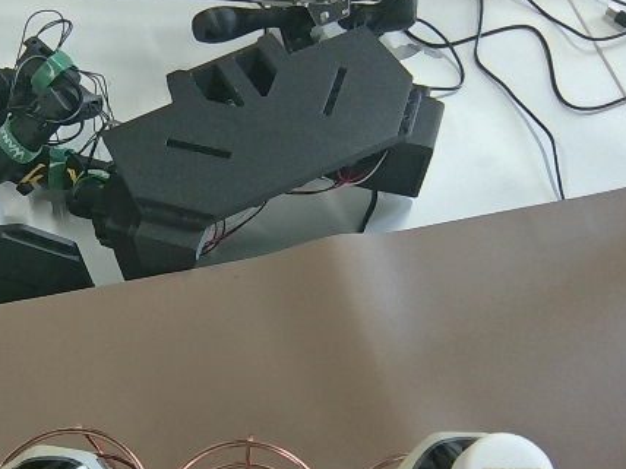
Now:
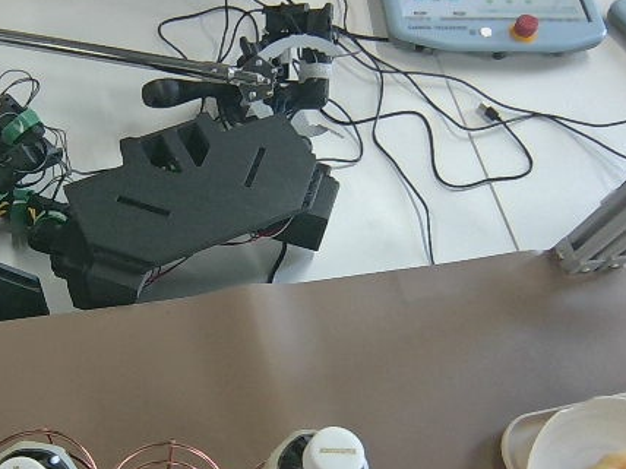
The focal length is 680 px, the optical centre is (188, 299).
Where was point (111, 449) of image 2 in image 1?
[172, 449]
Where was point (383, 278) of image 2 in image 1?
[510, 218]
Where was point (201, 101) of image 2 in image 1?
[262, 32]
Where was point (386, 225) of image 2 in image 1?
[501, 162]
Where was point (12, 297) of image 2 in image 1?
[47, 269]
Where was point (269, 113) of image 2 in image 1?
[347, 32]
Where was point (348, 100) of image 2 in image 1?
[441, 18]
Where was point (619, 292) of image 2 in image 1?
out of view
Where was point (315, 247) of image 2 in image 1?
[413, 193]
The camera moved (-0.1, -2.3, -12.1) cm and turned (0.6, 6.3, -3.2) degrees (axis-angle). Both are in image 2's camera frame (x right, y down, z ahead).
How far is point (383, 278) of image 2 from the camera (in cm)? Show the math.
Same point in image 1: (510, 218)
Lens distortion: small
With the camera's turn undone = (510, 218) rotated by (-0.6, -6.3, 3.2) degrees = (426, 244)
Parallax in x = 426 - 383 = 43 px
Pixels from centre = 426 - 188 = 238 px
Depth = (focal length * move right - pixels from centre * move ahead) / parallax = (680 * (-0.1) - 238 * (-12.1)) / 43 = (-68 - (-2879.8)) / 43 = 2811.8 / 43 = 65.4 cm
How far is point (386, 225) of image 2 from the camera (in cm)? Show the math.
Same point in image 1: (501, 162)
Lens distortion: small
With the camera's turn undone = (501, 162) rotated by (-0.6, -6.3, 3.2) degrees = (420, 190)
Parallax in y = 190 - 225 = -35 px
Pixels from centre = 190 - 299 = -109 px
Depth = (focal length * move down - pixels from centre * move ahead) / parallax = (680 * (-2.3) - (-109) * (-12.1)) / (-35) = (-1564 - 1318.9) / (-35) = -2882.9 / (-35) = 82.4 cm
